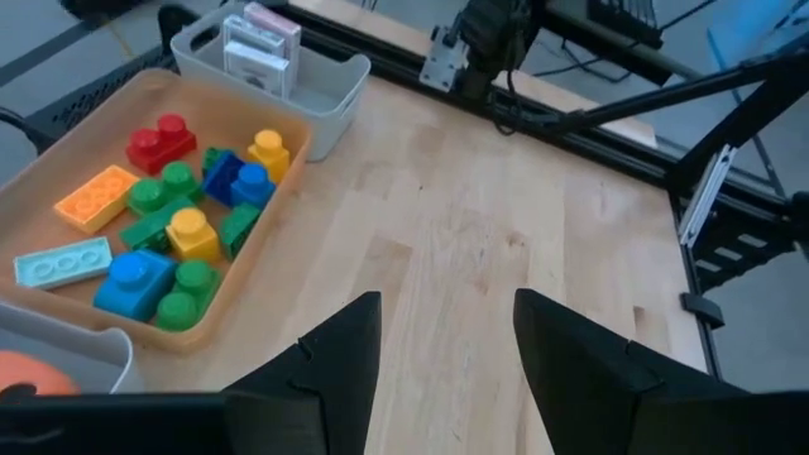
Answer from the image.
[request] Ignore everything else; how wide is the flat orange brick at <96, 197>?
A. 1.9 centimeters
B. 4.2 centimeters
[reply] B
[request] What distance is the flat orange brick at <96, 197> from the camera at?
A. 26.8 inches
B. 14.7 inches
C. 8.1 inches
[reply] B
